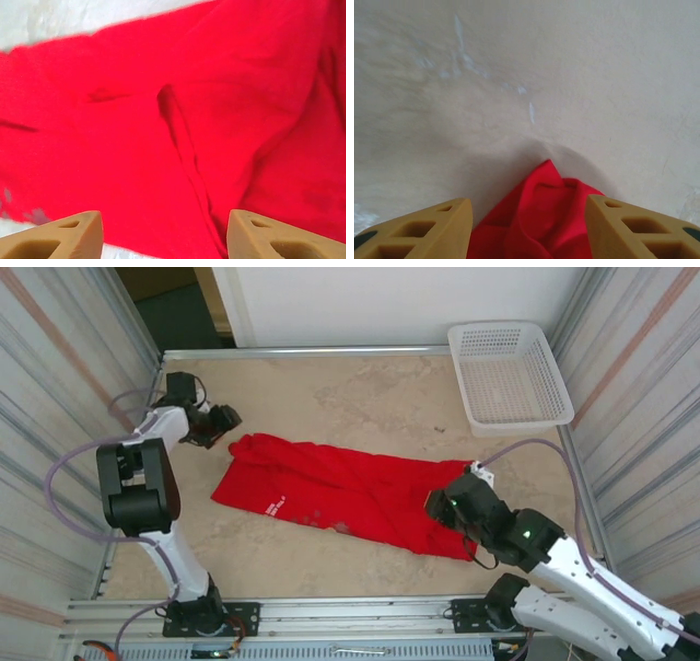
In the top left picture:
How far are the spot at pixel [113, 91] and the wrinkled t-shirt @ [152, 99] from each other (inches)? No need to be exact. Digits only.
2
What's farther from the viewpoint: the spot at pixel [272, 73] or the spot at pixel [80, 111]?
spot at pixel [80, 111]
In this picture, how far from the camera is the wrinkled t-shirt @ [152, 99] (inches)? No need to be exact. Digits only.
10
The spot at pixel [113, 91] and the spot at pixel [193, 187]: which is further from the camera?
spot at pixel [113, 91]
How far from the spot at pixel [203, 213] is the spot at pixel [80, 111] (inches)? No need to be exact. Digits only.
6
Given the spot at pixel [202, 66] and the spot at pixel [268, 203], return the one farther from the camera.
spot at pixel [202, 66]
